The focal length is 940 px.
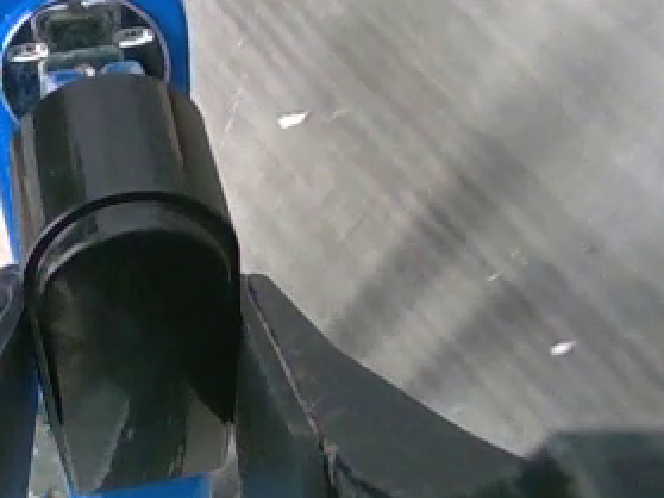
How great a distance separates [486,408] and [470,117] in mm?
60

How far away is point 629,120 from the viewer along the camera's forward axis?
7.44 inches

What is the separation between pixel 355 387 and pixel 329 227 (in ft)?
0.41

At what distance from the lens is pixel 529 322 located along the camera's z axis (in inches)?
7.86

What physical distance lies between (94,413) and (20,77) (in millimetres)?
55

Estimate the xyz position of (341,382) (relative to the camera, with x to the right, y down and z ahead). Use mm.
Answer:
(1, 13, 98)

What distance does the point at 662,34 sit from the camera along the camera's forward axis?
186 millimetres

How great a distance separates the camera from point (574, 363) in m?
0.20

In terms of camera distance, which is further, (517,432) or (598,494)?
(517,432)

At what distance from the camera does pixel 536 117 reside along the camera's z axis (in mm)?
198

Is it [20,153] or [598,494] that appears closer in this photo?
[598,494]

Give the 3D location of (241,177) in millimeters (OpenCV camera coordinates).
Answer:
(-23, -18, 234)

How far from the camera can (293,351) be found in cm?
10.7

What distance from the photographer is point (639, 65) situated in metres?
0.19

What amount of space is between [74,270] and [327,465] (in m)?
0.05

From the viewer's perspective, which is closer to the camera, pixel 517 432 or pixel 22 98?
pixel 22 98

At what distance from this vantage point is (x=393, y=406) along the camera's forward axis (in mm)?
93

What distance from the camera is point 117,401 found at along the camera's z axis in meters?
0.13

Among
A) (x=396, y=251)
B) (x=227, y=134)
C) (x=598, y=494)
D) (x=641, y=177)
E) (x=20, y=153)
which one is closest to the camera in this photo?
(x=598, y=494)

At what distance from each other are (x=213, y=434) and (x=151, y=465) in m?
0.01

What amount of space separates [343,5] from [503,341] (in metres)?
0.08

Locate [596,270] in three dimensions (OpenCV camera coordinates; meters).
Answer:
(0.050, 0.004, 0.193)

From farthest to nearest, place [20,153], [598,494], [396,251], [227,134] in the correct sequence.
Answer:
[227,134] → [396,251] → [20,153] → [598,494]
